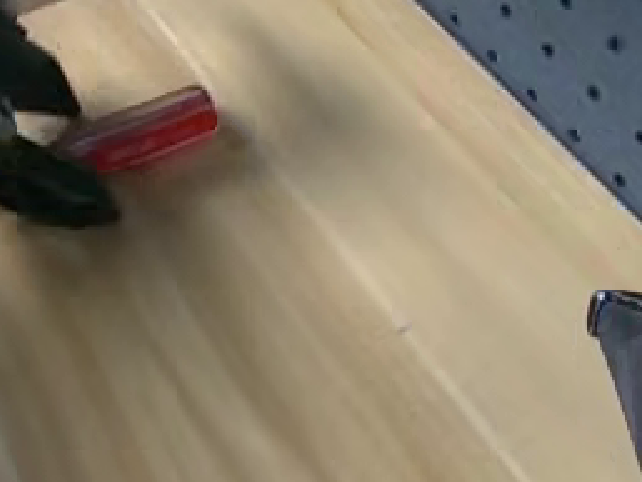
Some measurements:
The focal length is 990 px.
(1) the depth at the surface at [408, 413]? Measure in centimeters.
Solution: 32.8 centimeters or so.
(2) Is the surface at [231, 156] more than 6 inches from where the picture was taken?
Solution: yes
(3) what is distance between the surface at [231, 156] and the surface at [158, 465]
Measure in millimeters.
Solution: They're about 129 millimeters apart.
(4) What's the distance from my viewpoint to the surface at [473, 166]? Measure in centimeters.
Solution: Approximately 38.5 centimeters.
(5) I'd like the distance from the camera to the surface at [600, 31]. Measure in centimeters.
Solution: 34.9 centimeters.
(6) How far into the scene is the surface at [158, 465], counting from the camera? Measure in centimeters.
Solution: Maybe 31.5 centimeters.
